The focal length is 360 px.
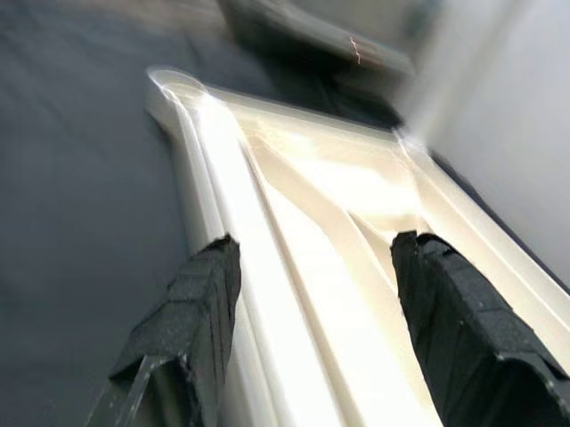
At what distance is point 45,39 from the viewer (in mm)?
448

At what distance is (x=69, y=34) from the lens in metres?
0.487

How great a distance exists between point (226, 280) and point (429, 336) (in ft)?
0.162

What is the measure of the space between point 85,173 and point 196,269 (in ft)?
0.808

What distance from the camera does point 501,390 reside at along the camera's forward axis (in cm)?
6.1

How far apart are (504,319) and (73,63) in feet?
1.631

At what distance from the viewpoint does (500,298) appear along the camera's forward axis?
0.071 m

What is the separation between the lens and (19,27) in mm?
449

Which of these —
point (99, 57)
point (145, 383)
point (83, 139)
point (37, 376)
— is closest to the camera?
point (145, 383)

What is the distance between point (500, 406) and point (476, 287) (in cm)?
2.1

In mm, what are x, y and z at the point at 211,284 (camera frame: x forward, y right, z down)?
(79, -16, 16)

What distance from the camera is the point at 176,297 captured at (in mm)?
74

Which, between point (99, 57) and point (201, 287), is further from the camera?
point (99, 57)

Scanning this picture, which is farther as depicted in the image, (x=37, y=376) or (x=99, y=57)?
(x=99, y=57)

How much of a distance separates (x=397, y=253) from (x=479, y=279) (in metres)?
0.028

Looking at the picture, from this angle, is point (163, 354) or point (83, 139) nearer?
point (163, 354)

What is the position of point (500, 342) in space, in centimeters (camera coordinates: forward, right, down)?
(6.1, 3.6, 2.2)

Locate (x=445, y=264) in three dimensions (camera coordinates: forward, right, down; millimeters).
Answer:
(80, 35, 12)

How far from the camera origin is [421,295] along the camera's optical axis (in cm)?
8.6

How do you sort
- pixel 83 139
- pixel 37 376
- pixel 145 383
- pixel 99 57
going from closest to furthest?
pixel 145 383 → pixel 37 376 → pixel 83 139 → pixel 99 57

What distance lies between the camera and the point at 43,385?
0.163 metres

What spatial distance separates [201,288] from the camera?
0.251 ft
